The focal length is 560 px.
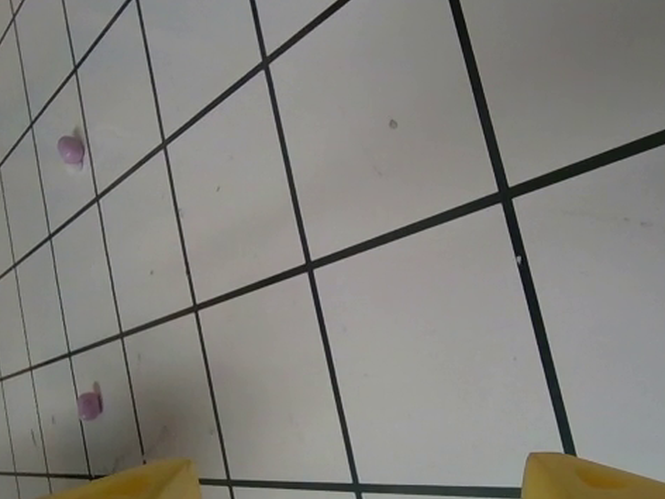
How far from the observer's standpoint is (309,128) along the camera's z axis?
251mm

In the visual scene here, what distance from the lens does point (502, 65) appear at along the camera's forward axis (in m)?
0.19

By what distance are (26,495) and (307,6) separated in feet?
1.84

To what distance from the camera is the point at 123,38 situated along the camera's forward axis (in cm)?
36.7

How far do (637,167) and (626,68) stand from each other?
1.13 inches

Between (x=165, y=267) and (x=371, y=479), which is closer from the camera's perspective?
(x=371, y=479)

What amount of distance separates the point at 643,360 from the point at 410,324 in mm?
84

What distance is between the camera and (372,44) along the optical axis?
0.22 meters

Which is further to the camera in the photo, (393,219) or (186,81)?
(186,81)

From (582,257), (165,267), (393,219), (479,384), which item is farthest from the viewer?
(165,267)

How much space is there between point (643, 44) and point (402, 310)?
11.9cm

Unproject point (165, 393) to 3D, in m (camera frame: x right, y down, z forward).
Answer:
(-0.106, 0.092, 0.351)

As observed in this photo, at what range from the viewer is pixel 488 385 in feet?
0.63

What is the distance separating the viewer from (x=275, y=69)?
0.870 feet

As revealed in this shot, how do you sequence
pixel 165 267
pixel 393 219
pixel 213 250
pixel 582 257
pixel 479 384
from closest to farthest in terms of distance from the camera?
pixel 582 257 → pixel 479 384 → pixel 393 219 → pixel 213 250 → pixel 165 267

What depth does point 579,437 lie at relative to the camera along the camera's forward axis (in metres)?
0.17

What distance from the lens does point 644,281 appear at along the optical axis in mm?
157

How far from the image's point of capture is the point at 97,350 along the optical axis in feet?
1.37

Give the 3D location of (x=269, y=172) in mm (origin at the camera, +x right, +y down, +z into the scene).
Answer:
(-30, -37, 271)

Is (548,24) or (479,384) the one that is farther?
(479,384)

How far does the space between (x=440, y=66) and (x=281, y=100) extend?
8.7 cm

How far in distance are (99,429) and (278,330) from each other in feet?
0.78

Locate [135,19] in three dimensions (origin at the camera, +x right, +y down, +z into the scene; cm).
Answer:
(-12.2, -14.3, 35.5)
